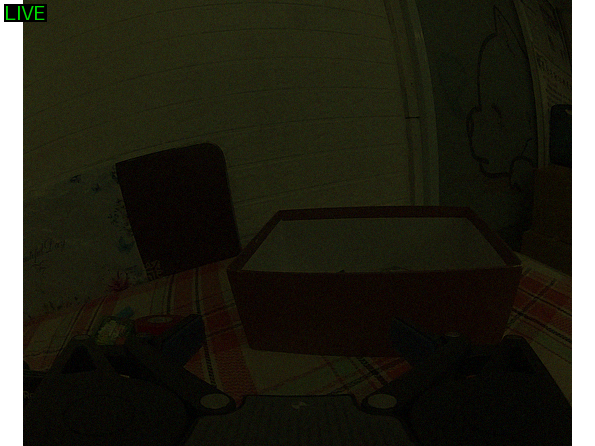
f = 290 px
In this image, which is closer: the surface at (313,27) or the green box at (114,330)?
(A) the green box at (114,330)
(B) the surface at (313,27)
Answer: A
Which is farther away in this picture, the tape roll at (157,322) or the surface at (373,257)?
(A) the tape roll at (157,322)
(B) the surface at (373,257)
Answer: B
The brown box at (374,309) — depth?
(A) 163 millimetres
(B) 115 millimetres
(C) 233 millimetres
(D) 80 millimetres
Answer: C
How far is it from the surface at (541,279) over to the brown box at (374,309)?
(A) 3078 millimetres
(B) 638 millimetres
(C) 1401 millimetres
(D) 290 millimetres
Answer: D
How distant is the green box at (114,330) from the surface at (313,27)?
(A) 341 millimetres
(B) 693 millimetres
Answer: B
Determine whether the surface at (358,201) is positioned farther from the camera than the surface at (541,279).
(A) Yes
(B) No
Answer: A
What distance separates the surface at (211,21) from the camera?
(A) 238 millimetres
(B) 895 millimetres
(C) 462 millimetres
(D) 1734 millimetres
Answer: C
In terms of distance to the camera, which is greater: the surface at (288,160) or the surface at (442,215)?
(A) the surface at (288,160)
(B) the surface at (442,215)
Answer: A
